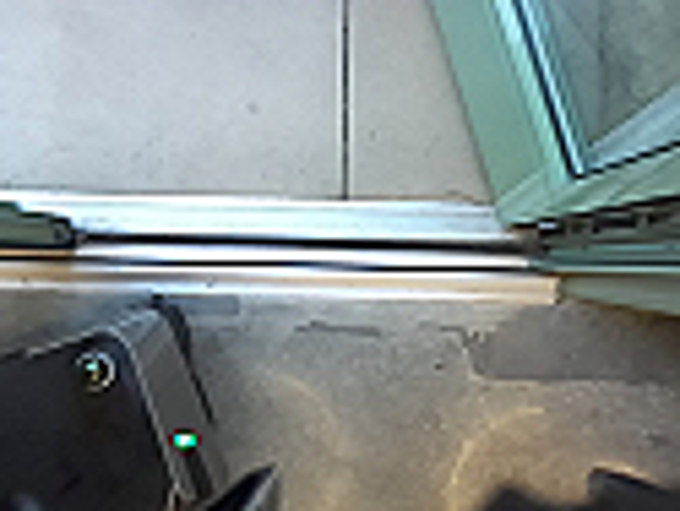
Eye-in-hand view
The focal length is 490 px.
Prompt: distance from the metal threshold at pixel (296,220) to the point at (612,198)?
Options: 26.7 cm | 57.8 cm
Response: 57.8 cm

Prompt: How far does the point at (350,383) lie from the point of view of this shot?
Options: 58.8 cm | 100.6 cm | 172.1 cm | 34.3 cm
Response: 100.6 cm

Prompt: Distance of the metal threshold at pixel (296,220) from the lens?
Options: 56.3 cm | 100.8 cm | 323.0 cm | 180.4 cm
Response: 100.8 cm

